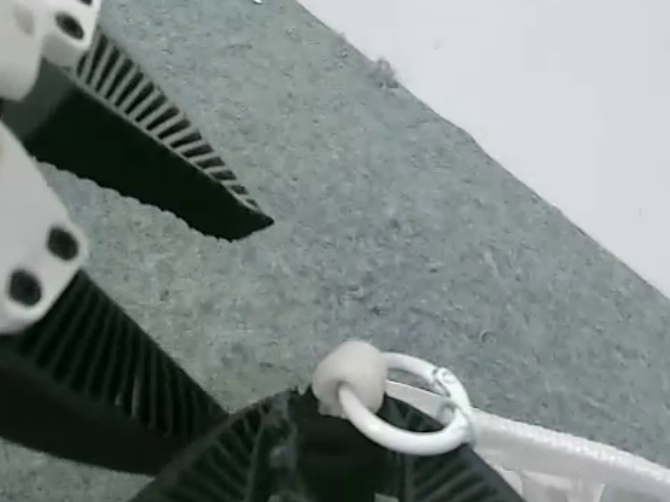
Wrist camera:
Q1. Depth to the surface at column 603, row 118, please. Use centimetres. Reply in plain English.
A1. Somewhere near 46.5 centimetres.

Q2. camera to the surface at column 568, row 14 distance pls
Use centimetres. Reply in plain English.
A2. About 46.4 centimetres from the camera.

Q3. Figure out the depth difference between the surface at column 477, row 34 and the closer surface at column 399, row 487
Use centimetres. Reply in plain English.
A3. Approximately 41.5 centimetres.

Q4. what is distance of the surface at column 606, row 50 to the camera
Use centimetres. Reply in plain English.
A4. About 45.1 centimetres from the camera.

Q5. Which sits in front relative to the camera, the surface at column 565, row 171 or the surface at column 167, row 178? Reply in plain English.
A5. It looks like the surface at column 167, row 178 is nearer.

